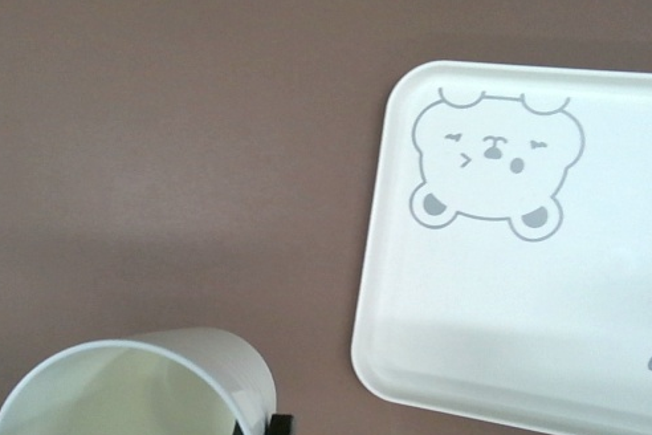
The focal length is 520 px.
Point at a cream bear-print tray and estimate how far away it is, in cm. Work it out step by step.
Location: (538, 296)
Opposite edges: (533, 428), (554, 70)
Size in pixels = √((554 - 533)² + (428 - 70)²) = 359 px
True size ≈ 22.2 cm
Distance from the camera = focal length × true size / size in pixels = 520 × 22.2 / 359 = 32.2 cm
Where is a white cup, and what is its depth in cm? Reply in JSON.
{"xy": [147, 407], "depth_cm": 21.0}
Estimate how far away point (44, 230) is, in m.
0.413
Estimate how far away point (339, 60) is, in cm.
34.8
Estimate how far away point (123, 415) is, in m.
0.200
